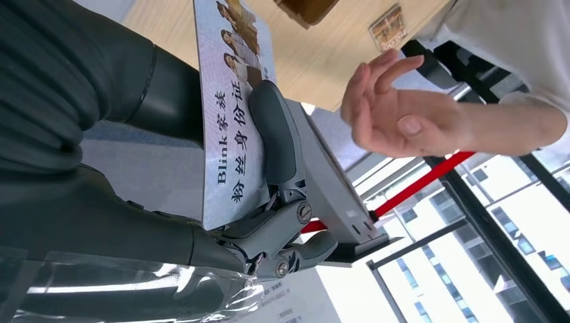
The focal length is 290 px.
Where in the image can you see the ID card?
(231, 101)

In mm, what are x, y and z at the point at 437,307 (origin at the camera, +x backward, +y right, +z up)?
(-3324, 1784, -1651)

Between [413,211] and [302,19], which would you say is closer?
[302,19]

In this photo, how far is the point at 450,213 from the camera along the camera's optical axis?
11.052ft

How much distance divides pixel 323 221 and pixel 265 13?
99.8 cm

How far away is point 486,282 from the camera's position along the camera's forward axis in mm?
3060

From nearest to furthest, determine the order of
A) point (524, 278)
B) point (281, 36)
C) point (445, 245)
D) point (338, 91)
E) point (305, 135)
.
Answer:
point (281, 36) < point (338, 91) < point (305, 135) < point (524, 278) < point (445, 245)

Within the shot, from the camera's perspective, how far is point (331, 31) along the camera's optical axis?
43.5 centimetres

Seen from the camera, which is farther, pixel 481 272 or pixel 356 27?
pixel 481 272

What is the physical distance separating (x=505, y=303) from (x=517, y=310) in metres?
0.102

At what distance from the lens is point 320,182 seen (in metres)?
1.292

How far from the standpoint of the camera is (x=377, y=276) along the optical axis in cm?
369.9

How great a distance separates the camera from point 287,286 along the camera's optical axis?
325.0cm

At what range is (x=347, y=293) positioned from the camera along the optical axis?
3.106 metres

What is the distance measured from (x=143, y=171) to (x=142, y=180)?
0.117m

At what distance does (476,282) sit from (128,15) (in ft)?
12.756

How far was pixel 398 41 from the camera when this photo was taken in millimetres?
522

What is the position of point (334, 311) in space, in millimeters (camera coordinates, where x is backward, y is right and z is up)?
(-2838, 496, -1437)
